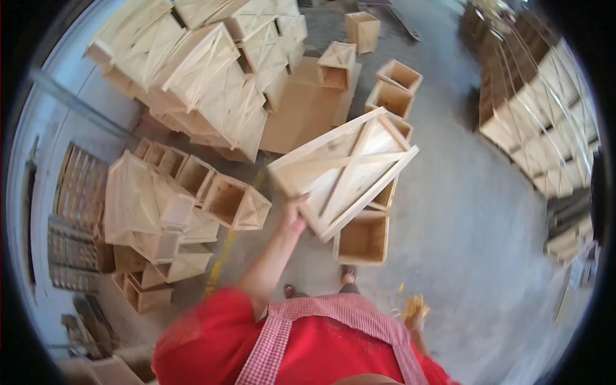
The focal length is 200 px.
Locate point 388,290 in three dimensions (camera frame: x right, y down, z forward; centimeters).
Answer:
(55.9, 62.5, 111.6)

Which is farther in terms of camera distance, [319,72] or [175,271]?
[319,72]

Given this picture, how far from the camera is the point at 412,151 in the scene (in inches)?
22.82

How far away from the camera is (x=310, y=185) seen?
20.21 inches

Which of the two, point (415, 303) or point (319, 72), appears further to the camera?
point (319, 72)

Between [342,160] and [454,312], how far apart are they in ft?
5.414

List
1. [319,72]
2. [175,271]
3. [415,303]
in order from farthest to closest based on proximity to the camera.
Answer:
1. [319,72]
2. [175,271]
3. [415,303]

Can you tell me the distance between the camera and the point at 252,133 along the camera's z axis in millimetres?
1275

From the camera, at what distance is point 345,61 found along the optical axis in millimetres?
1232

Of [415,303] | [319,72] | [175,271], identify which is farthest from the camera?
[319,72]

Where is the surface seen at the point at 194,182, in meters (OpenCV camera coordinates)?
(-0.664, -0.082, 1.061)

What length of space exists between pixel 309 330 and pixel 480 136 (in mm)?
1868

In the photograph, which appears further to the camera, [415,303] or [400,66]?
[400,66]

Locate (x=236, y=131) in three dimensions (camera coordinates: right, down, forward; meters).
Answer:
(-0.412, -0.386, 1.096)

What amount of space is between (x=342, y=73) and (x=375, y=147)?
3.767 ft

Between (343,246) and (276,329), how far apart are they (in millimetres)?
1157

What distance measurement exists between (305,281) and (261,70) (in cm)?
137.1

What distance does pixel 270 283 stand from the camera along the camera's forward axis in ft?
1.370

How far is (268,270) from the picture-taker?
42.8 cm

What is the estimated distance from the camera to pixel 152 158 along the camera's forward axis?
112.4cm

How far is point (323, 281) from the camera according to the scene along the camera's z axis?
3.743 ft

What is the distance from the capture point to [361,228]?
125.9cm

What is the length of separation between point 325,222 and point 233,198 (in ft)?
2.755
